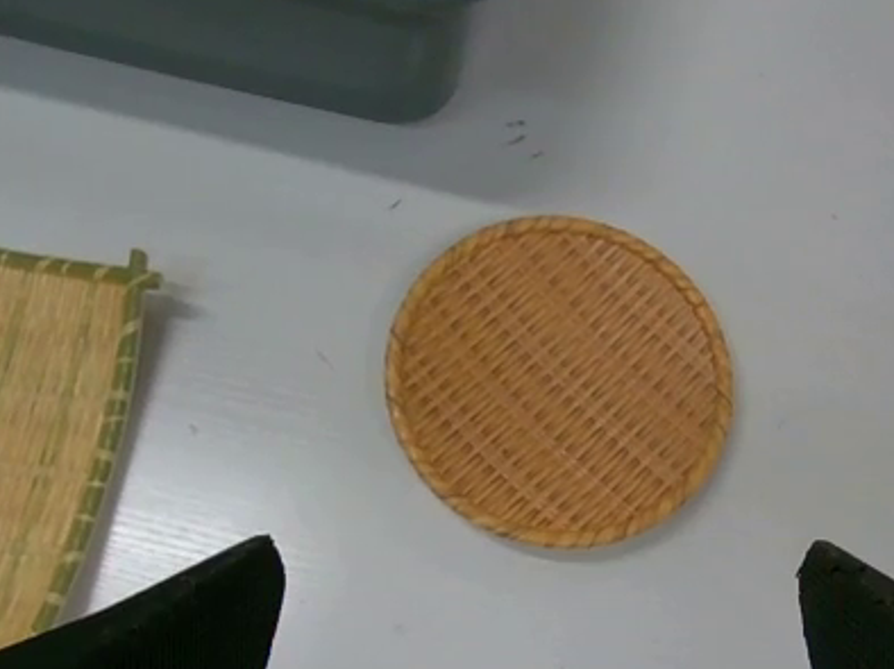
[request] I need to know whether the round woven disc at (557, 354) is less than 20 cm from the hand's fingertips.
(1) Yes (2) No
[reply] (2) No
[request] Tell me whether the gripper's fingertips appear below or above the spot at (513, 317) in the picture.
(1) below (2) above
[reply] (1) below
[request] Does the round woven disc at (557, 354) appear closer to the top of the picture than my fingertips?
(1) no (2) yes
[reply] (2) yes
